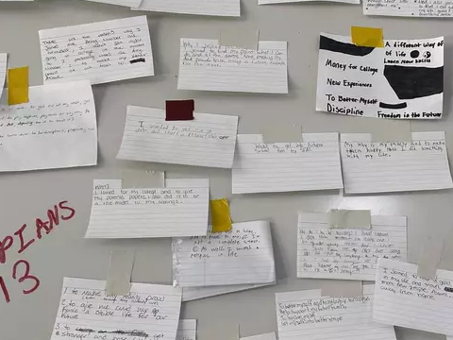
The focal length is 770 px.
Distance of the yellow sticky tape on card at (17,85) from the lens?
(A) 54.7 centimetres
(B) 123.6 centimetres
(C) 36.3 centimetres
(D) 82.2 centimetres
(D) 82.2 centimetres
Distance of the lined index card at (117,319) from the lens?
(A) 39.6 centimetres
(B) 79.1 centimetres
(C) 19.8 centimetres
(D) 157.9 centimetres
(B) 79.1 centimetres
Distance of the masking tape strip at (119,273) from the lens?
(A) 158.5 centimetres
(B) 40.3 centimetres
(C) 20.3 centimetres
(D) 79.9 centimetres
(D) 79.9 centimetres
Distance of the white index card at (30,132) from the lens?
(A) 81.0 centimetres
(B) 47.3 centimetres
(A) 81.0 centimetres
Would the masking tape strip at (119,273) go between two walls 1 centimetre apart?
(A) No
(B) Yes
(A) No
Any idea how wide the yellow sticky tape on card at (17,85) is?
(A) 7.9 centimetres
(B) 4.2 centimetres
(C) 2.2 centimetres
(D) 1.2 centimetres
(C) 2.2 centimetres
